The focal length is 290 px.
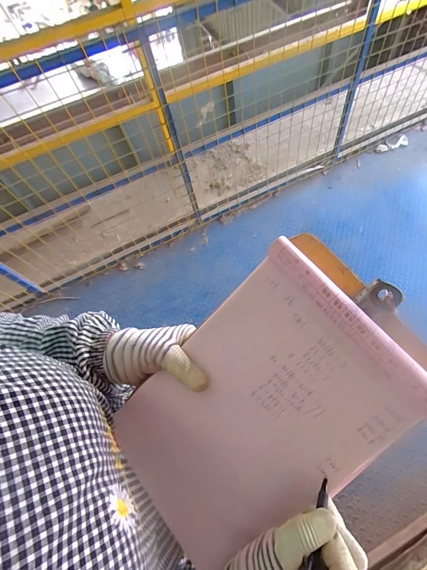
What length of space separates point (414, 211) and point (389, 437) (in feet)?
5.841

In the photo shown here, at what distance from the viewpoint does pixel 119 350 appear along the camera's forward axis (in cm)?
34.3

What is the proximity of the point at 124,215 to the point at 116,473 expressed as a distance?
162.6 cm

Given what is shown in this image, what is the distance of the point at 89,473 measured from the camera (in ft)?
0.696

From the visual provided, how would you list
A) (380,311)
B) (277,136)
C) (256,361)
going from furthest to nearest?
(277,136) > (256,361) > (380,311)

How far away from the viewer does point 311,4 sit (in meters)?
1.082

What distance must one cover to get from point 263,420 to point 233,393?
4.1 centimetres

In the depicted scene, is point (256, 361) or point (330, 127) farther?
point (330, 127)

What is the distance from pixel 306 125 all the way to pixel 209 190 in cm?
65.8

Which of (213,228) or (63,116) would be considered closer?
(63,116)

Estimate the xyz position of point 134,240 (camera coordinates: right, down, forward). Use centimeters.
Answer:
(-43.9, -24.4, 174.8)

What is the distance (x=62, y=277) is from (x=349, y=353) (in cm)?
170.3

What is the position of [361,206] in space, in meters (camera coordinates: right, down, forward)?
(0.873, -0.451, 1.640)

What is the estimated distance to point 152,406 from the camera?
0.340 m

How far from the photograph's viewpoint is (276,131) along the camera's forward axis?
1.486 metres

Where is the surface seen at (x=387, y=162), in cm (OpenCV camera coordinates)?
(110.2, -76.4, 175.6)

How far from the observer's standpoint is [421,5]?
4.070 ft

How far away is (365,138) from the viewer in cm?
179.8

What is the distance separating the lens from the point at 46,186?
123.9cm

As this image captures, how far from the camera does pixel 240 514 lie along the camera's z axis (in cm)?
28.5

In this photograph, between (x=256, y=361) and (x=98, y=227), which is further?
(x=98, y=227)

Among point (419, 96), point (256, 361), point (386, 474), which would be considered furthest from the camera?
point (419, 96)

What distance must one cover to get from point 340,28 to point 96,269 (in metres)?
1.784
